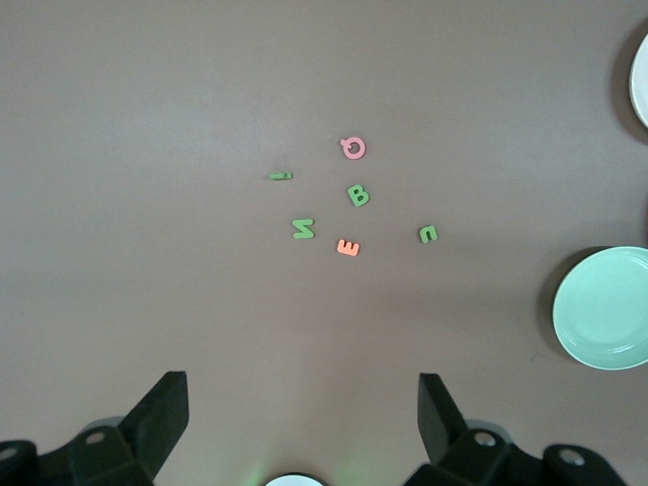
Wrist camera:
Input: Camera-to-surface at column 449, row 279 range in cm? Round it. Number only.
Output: 63
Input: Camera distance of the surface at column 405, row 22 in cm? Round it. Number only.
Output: 57
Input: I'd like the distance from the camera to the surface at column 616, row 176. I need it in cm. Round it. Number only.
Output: 59
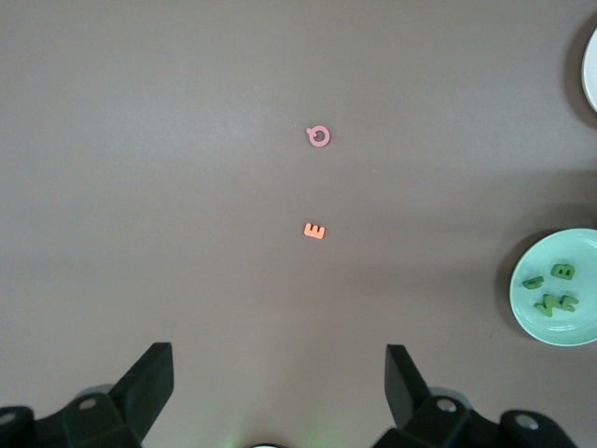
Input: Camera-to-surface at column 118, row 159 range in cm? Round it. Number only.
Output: 60
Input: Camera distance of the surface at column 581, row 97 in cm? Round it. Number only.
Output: 55
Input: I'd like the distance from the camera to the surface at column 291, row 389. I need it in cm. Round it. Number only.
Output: 66
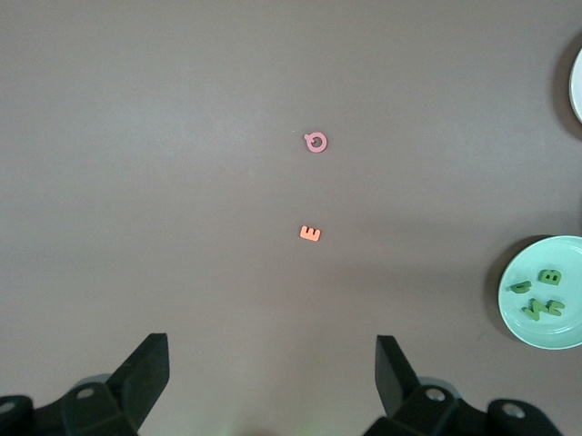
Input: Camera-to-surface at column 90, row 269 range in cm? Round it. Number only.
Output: 64
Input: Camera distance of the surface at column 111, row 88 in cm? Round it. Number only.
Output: 59
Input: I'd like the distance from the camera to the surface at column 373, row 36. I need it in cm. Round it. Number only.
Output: 56
